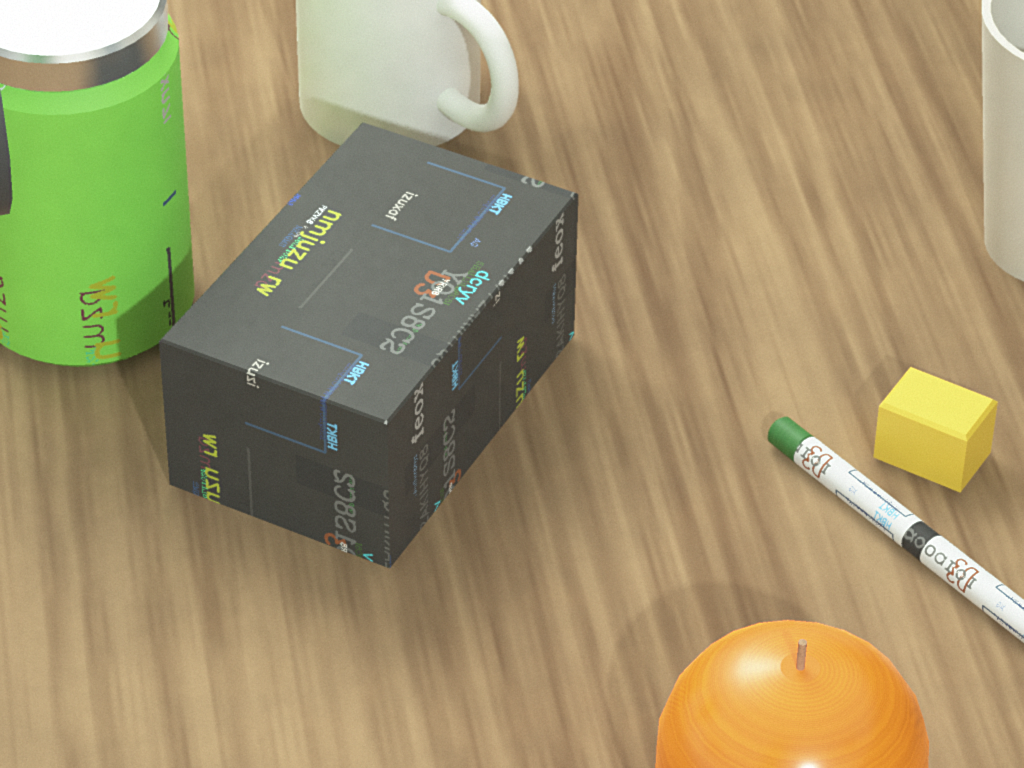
What's the depth to point 758,654?
Answer:
99.1 centimeters
Camera distance of the mug @ 402,67?
Answer:
125.5 centimeters
What depth does the camera see point 758,721 at?
Answer:
97.5 centimeters
How far apart are the box @ 370,342 and the block @ 935,429 in real space, point to point?
Answer:
18.8 centimeters
the depth at point 148,251?
Answer:
116.1 centimeters
Estimate the distance that separates the mug @ 402,67 and point 758,721.
Answer:
36.5 centimeters
